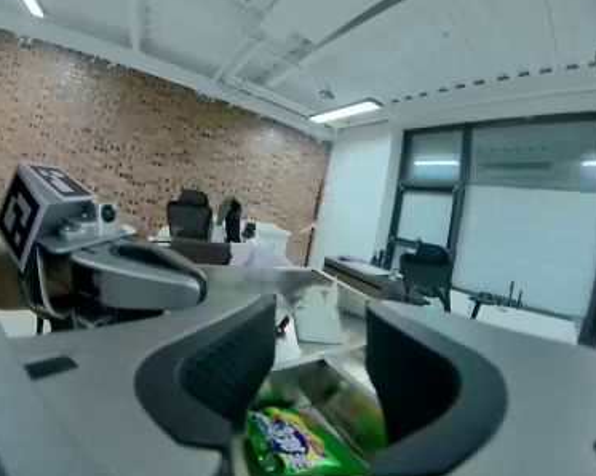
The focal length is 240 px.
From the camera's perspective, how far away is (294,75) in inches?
102.66

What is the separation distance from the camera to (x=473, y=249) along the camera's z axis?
2.462m

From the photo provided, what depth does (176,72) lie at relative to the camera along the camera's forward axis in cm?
268.7

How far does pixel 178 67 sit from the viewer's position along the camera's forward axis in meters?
2.672

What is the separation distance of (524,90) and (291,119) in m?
3.233

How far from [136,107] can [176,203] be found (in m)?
1.592

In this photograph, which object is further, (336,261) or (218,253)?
(336,261)

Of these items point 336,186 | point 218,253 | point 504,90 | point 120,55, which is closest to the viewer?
point 218,253

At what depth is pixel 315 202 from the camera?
4.294 metres

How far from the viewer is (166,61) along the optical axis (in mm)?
2646

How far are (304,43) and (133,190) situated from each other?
2.881 meters

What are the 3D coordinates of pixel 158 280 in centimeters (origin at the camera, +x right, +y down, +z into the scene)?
(-11.0, 3.7, 18.6)

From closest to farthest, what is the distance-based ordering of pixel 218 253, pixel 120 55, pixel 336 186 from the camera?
pixel 218 253 < pixel 120 55 < pixel 336 186

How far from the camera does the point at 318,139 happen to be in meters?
4.013

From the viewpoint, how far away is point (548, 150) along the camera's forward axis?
168.9 centimetres

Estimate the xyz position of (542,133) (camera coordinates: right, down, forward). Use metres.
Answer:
(2.691, -0.983, 1.711)

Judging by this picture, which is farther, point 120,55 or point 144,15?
point 120,55

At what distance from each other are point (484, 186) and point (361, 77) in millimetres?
2004

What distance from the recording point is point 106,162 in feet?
8.870

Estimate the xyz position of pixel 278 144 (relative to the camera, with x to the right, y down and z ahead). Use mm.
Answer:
(-334, -1497, 3715)

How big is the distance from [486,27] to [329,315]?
2388mm

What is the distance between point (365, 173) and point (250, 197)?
1.834 m
